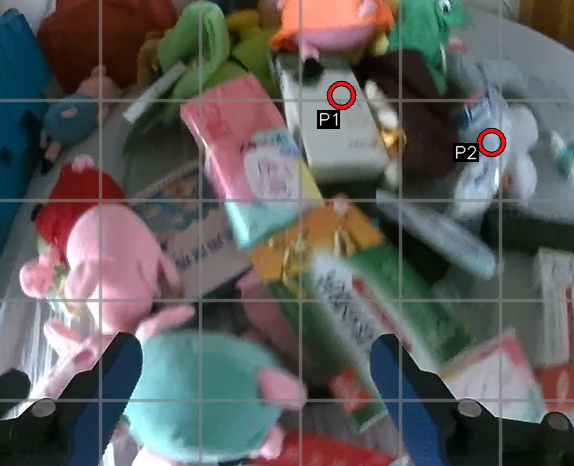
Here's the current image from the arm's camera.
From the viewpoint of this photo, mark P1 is 31 cm away.
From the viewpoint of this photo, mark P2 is 28 cm away.
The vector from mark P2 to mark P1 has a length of 15 cm.
